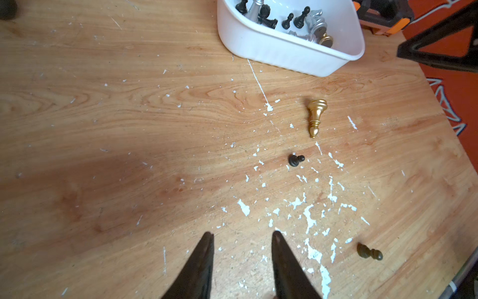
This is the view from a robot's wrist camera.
tip-to-dark pawn near (299, 20) offset ... Right: 4.3in, then up: 5.6in, then forward: 12.7in
the white rounded plastic storage box near (261, 44) separation from fingertips ... 8.8in
